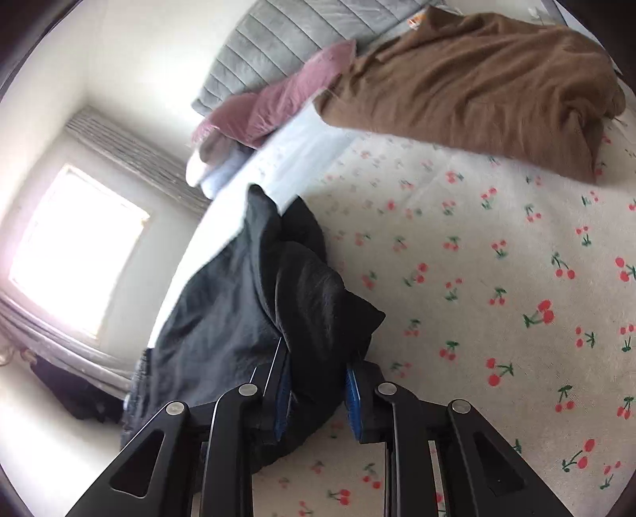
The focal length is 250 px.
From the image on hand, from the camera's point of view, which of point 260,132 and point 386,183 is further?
point 260,132

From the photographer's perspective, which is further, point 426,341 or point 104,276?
point 104,276

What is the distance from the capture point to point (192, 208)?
222.4 centimetres

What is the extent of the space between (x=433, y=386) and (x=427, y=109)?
0.228 metres

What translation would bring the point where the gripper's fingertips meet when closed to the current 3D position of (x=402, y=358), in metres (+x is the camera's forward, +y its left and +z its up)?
(0.006, -0.049, -0.011)

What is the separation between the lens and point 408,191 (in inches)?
7.76

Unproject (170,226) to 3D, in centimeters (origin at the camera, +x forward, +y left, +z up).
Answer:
(212.2, 146.7, 52.1)

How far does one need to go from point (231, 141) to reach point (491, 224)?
4.720ft

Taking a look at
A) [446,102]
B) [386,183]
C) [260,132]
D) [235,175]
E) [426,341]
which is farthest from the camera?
[235,175]

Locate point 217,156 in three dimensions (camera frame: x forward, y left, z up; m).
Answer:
(1.202, 0.567, 0.691)

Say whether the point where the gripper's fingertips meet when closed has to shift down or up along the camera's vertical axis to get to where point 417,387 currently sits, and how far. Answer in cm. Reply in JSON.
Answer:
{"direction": "down", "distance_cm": 2.3}

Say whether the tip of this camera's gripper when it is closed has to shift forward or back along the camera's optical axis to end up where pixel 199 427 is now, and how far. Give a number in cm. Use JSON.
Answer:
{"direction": "back", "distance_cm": 6.6}

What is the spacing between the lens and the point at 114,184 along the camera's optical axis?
1.750 m

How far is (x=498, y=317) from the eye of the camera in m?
0.102

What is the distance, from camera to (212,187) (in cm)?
156.5

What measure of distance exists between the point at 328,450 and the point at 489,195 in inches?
7.86

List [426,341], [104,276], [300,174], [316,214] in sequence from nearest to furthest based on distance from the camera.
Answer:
[426,341] → [316,214] → [300,174] → [104,276]

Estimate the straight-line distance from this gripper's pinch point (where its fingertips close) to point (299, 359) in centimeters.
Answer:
2.5

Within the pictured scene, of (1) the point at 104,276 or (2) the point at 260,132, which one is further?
(1) the point at 104,276

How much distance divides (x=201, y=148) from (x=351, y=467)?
1.475m

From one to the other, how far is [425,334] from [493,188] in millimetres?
109

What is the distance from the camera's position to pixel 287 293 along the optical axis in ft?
0.421

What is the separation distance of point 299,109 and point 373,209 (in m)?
1.006

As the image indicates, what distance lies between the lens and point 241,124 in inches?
45.06

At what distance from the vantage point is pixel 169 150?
2.085 metres

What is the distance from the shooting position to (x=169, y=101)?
1.480 metres

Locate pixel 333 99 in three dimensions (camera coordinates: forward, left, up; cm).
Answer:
(43.5, -3.3, 38.7)
